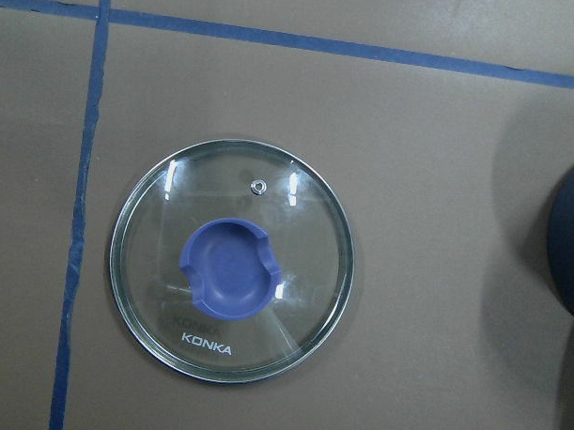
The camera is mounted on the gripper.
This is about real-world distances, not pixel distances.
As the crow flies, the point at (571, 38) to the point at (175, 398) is 405 mm.
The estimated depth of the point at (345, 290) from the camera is 324 mm.
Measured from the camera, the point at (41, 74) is 308 mm away.
